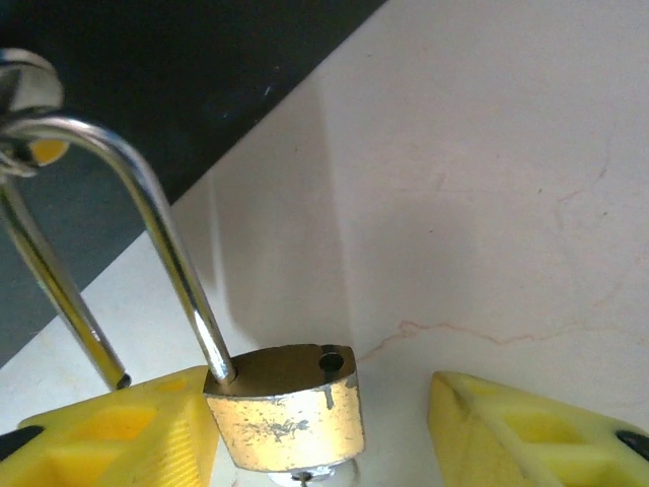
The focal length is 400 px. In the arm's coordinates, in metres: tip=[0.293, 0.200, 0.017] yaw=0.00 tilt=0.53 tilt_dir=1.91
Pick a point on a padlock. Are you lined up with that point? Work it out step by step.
Padlock: at (285, 403)
Spot straight below the gripper: (328, 386)
Gap right in the picture ≈ -0.004 m
Gap up in the picture ≈ 0.003 m
Picture right, in the arm's axes = (cos(yaw), sin(yaw)) = (cos(0.00), sin(0.00)) = (1.000, 0.000)
Picture up, in the arm's axes = (-sin(yaw), cos(yaw)) = (0.000, 1.000)
Move = gap right × picture right + gap up × picture up = -0.004 × (1.000, 0.000) + 0.003 × (0.000, 1.000) = (-0.004, 0.003) m
New position = tip + move = (0.293, 0.200) + (-0.004, 0.003) = (0.289, 0.203) m
Distance to move = √((-0.004)² + 0.003²) = 0.005 m
Lined up (within 0.02 m)? 0.005 < 0.02, so yes
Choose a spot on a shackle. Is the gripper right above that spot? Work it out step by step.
Shackle: at (32, 117)
Spot straight below the gripper: (328, 386)
Gap right in the picture ≈ -0.029 m
Gap up in the picture ≈ 0.048 m
Picture right, in the arm's axes = (cos(yaw), sin(yaw)) = (cos(0.00), sin(0.00)) = (1.000, 0.000)
Picture up, in the arm's axes = (-sin(yaw), cos(yaw)) = (0.000, 1.000)
Move = gap right × picture right + gap up × picture up = -0.029 × (1.000, 0.000) + 0.048 × (0.000, 1.000) = (-0.029, 0.048) m
New position = tip + move = (0.293, 0.200) + (-0.029, 0.048) = (0.264, 0.248) m
Distance to move = √((-0.029)² + 0.048²) = 0.056 m
Lined up (within 0.02 m)? 0.056 ≥ 0.02, so no
